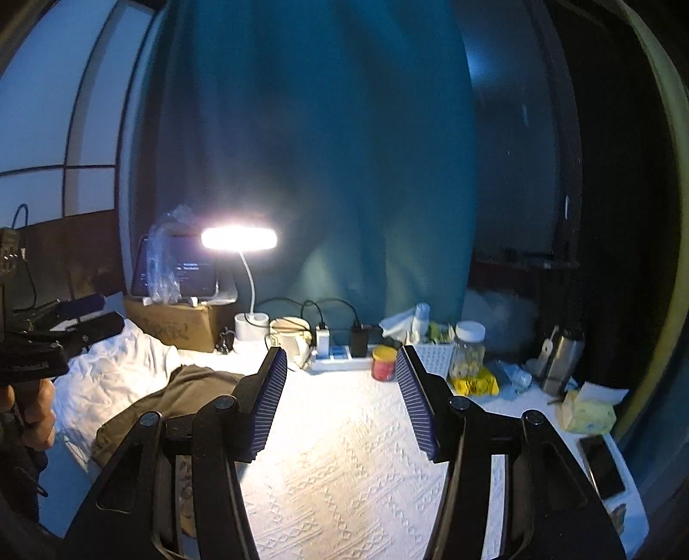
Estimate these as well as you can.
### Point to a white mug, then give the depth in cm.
Not visible.

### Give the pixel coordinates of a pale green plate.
Pale green plate not visible.

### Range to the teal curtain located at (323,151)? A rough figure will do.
48 centimeters.

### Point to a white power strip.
(340,362)

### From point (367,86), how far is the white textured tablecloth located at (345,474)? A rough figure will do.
67 centimeters.

